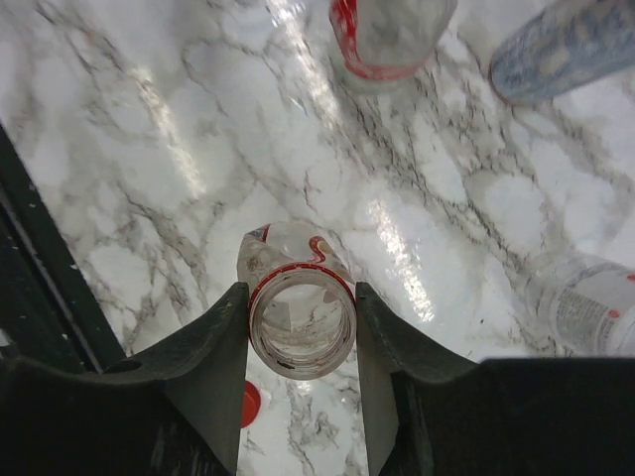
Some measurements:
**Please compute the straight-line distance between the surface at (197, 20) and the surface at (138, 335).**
~248 mm

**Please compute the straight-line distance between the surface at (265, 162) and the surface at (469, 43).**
~174 mm

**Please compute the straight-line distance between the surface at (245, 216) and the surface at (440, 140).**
~159 mm

